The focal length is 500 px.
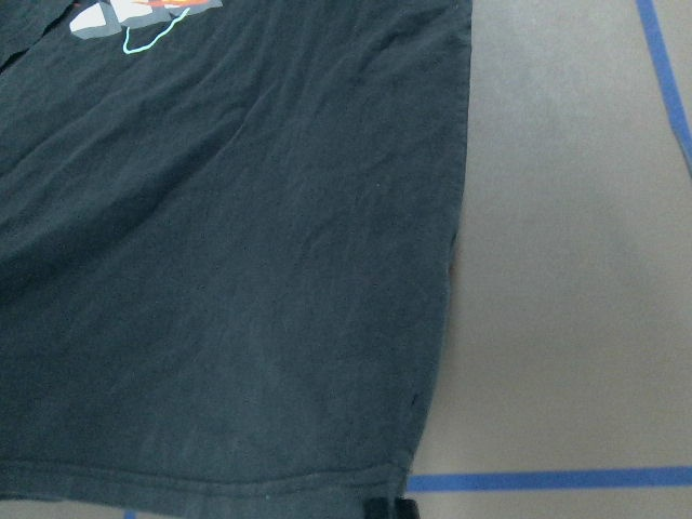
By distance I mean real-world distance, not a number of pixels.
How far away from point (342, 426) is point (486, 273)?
0.13 m

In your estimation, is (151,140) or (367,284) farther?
(151,140)

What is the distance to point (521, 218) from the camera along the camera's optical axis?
32.6 cm

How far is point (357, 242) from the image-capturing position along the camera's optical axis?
34.2cm

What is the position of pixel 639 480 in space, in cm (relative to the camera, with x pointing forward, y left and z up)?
(27.3, -16.0, -12.2)

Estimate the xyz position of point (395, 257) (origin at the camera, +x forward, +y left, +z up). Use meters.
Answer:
(0.329, -0.032, 0.000)

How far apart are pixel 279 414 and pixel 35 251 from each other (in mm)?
263

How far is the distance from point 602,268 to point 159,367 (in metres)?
0.30

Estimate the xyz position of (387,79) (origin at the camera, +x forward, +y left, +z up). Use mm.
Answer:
(378, -30, 135)

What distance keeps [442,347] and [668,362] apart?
0.13 metres

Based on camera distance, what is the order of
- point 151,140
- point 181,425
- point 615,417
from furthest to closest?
1. point 151,140
2. point 181,425
3. point 615,417

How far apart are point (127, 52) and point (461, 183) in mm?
331

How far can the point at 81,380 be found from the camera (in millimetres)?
358

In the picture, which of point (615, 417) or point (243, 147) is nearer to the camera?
point (615, 417)

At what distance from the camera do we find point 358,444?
11.03 inches

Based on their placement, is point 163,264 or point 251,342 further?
point 163,264

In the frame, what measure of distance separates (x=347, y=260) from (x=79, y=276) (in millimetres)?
229

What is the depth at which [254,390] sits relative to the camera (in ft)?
1.04

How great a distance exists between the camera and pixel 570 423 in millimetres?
289

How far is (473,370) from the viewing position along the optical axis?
0.31 metres

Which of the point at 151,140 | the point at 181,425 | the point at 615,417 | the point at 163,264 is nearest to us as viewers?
the point at 615,417

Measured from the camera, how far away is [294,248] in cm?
35.0

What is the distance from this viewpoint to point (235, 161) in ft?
1.30
